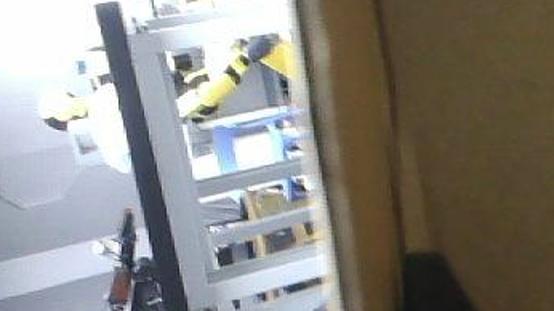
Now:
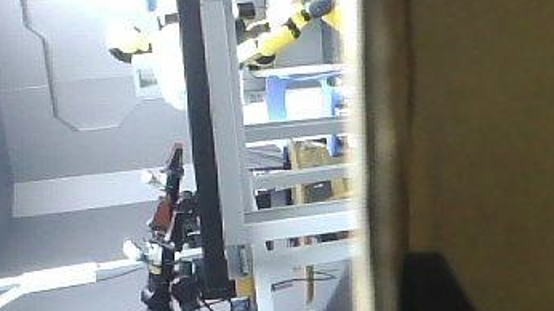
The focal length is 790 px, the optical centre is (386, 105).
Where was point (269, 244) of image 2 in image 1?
[236, 303]
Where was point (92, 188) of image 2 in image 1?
[42, 266]
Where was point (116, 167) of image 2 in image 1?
[65, 240]
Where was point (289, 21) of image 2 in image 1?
[228, 68]
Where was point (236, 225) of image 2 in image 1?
[198, 286]
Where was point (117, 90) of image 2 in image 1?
[57, 161]
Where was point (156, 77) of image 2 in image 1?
[95, 142]
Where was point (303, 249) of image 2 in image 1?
[272, 303]
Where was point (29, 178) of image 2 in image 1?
out of view
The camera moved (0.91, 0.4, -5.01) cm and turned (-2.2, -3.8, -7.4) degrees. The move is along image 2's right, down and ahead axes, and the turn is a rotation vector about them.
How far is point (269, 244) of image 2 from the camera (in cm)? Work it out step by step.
Same point in image 1: (236, 303)
Lens distortion: small
With the camera's turn undone = (236, 303) rotated by (2.2, 3.8, 7.4) degrees = (269, 252)
Shift in y = 252 - 244 = 8 px, too small to triangulate
Depth by eye ≈ 197.8 cm
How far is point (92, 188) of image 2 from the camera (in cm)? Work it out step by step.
Same point in image 1: (42, 266)
Lens distortion: small
With the camera's turn undone = (42, 266) rotated by (2.2, 3.8, 7.4) degrees = (89, 190)
Shift in x = 89 - 92 = -3 px, too small to triangulate
Depth by eye ≈ 593.7 cm
